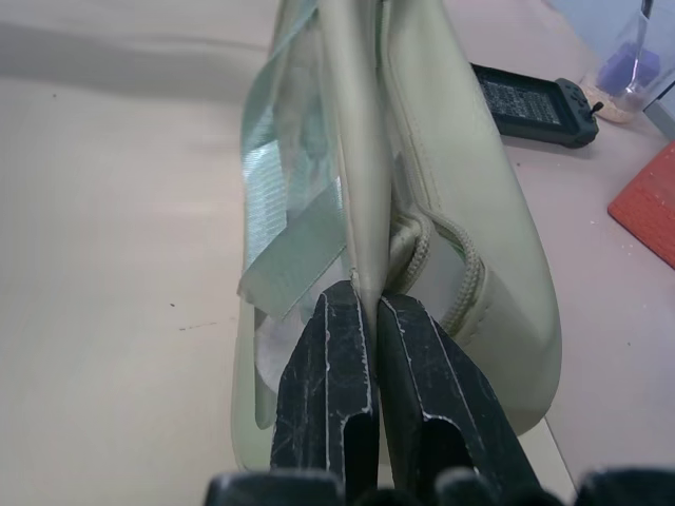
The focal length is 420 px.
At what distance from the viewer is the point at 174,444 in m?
0.200

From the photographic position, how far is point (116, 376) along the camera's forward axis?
8.25 inches

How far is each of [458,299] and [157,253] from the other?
0.686 feet

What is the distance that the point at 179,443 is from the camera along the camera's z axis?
0.659 ft

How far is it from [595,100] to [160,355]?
1.955 feet

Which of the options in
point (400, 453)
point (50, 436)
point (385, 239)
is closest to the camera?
point (400, 453)

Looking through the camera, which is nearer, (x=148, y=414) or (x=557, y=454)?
(x=148, y=414)

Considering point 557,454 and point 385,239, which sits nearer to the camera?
point 385,239

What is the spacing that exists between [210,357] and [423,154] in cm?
16.2

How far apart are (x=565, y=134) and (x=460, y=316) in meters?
0.439

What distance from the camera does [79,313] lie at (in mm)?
222

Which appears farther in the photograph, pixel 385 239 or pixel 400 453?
pixel 385 239

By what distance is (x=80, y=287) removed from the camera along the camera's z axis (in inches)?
9.04

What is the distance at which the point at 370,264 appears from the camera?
9.2cm

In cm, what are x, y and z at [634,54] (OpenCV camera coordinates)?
(36.6, -24.6, 50.5)

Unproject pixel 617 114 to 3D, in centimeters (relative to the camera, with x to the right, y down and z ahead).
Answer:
(37.0, -18.5, 54.1)

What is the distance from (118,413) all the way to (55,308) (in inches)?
2.70

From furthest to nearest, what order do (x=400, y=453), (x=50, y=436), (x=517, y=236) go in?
1. (x=50, y=436)
2. (x=517, y=236)
3. (x=400, y=453)

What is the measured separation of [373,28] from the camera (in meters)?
0.136

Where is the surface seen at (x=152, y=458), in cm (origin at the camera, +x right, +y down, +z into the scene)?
(-8.6, 9.6, 19.4)

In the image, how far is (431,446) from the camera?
0.061 meters

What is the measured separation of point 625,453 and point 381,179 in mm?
286

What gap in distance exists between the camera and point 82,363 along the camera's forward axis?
0.209 m
